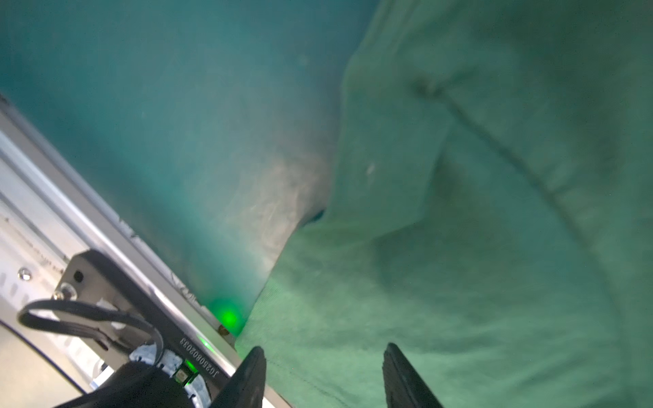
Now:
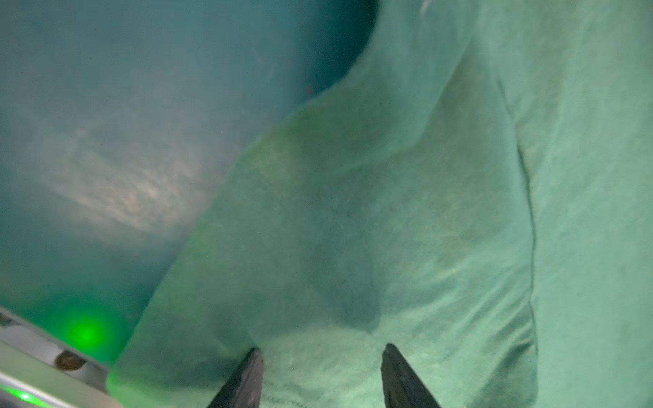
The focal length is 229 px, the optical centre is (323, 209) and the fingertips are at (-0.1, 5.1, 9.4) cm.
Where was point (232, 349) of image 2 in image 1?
[295, 347]
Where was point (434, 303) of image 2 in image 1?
[466, 354]
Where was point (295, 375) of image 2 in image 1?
[337, 379]
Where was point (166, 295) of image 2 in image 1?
[259, 308]
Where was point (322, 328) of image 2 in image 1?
[354, 351]
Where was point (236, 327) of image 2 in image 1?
[295, 337]
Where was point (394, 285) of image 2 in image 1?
[418, 330]
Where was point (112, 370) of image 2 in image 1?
[236, 340]
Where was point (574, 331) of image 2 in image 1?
out of view
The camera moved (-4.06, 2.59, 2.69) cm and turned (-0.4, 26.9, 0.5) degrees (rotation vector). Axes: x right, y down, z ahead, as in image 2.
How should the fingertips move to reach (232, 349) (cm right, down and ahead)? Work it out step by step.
Match in image 1: (295, 347)
Lens distortion: small
Without the rotation = (295, 347) rotated by (0.4, -26.9, -0.5) degrees = (171, 372)
Parallax in x = 171 - 232 = -61 px
Pixels from centre = 171 - 323 = -152 px
Depth = (focal length * move right - pixels from centre * move ahead) / parallax = (229 * (-4.06) - (-152) * 2.69) / (-61) = (-929.74 - (-408.88)) / (-61) = -520.86 / (-61) = 8.5 cm
Right of the camera: about -3.4 cm
Down from the camera: about 4.9 cm
Offset = (right, down, depth) - fingertips = (-3.4, 4.9, 8.5) - (-0.1, 5.1, 9.4) = (-3.3, -0.2, -0.9) cm
Would closing now pinch that exact spot? maybe
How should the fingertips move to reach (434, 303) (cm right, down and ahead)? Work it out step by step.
Match in image 1: (466, 354)
Lens distortion: small
Without the rotation = (466, 354) rotated by (0.4, -26.9, -0.5) degrees = (344, 330)
Parallax in x = 344 - 434 = -90 px
Pixels from centre = 344 - 323 = 21 px
Depth = (focal length * move right - pixels from centre * move ahead) / parallax = (229 * (-4.06) - 21 * 2.69) / (-90) = (-929.74 - 56.49) / (-90) = -986.23 / (-90) = 11.0 cm
Right of the camera: about 5.3 cm
Down from the camera: about 4.2 cm
Offset = (right, down, depth) - fingertips = (5.3, 4.2, 11.0) - (-0.1, 5.1, 9.4) = (5.4, -0.9, 1.6) cm
Would closing now pinch that exact spot? no
